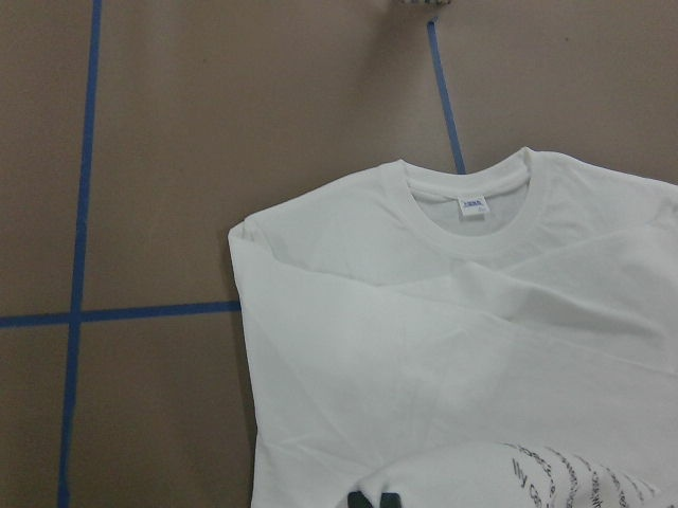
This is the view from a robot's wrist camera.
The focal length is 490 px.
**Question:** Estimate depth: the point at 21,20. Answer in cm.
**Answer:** 55.3

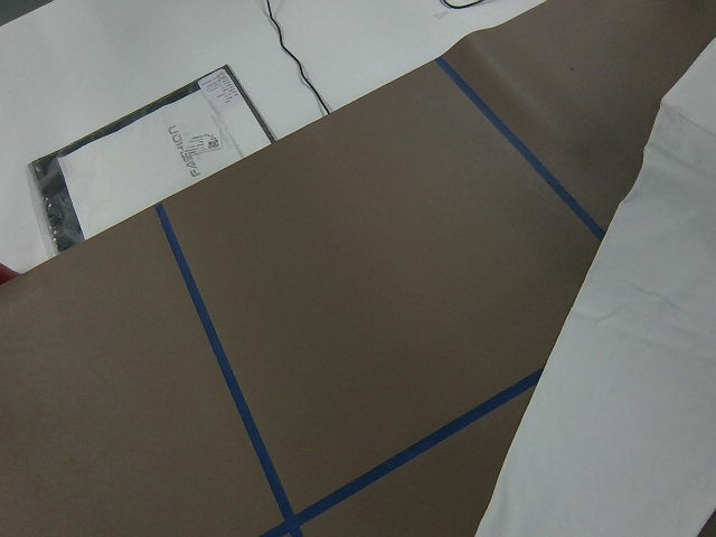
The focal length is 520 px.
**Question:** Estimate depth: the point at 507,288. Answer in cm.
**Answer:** 52.4

